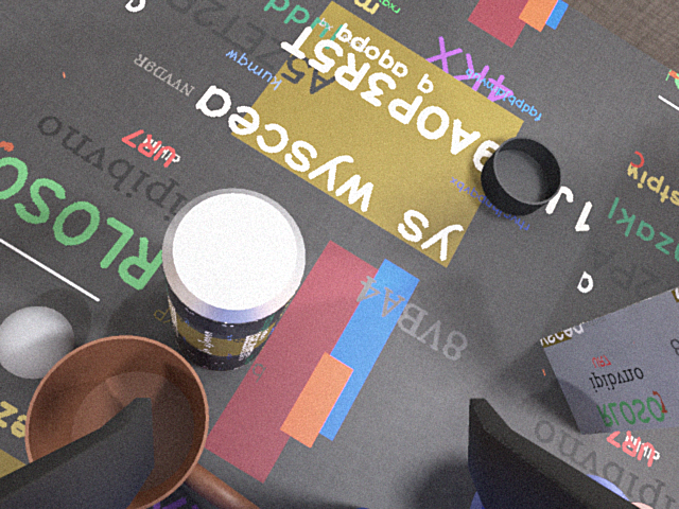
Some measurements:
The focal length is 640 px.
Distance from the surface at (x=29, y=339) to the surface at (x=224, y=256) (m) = 0.132
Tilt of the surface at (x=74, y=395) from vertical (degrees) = 5
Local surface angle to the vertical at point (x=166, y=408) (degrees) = 90
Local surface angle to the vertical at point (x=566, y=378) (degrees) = 0
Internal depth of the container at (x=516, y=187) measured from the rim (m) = 0.016
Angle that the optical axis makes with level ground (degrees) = 68
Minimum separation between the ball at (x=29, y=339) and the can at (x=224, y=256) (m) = 0.049
